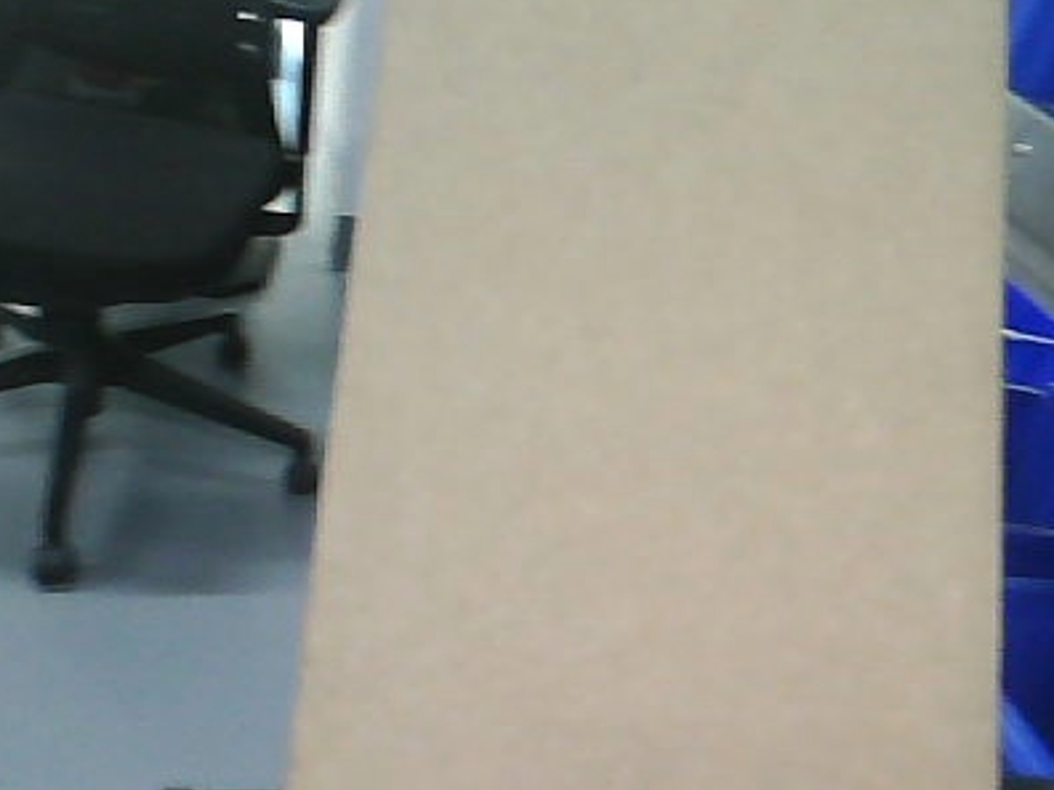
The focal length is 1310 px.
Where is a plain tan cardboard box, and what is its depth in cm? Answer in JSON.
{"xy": [658, 530], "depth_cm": 8.6}
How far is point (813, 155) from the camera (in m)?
0.092
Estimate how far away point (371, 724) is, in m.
0.082
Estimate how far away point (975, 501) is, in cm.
8.8
